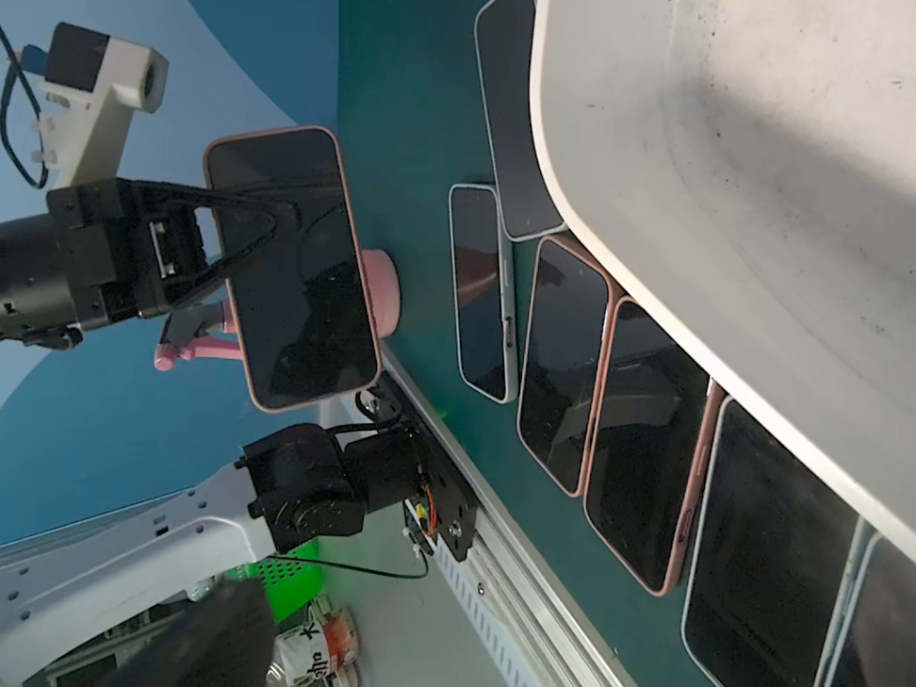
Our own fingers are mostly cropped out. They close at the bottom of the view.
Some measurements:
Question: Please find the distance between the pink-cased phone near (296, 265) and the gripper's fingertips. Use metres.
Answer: 0.295 m

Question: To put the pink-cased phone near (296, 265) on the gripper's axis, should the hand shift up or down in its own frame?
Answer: down

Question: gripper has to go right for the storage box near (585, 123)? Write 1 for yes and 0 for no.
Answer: 1

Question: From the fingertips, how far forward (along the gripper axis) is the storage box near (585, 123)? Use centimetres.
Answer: 21.4 cm

